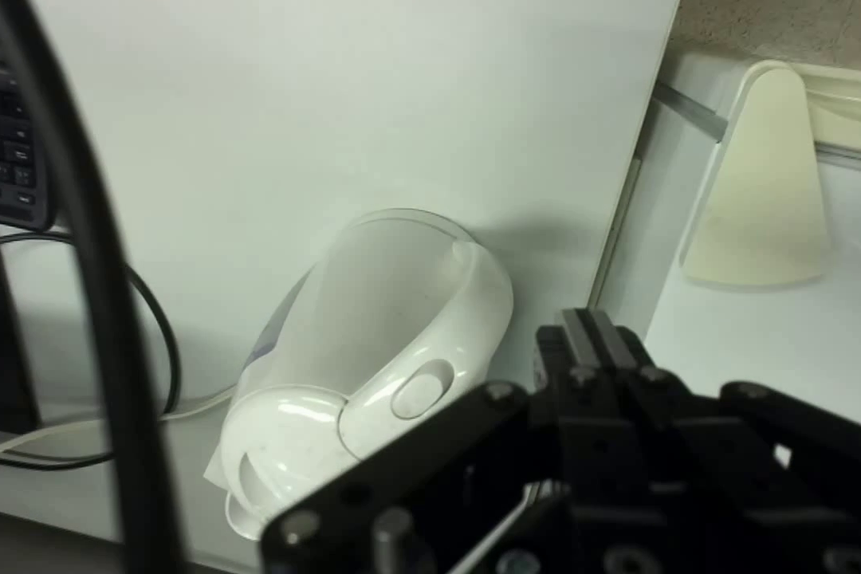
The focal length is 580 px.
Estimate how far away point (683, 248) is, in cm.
31.3
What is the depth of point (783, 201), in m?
0.289
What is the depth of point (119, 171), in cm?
48.9
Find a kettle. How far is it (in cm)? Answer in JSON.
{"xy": [380, 294], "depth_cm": 33.4}
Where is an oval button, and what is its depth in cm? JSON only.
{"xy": [420, 393], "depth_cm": 26.1}
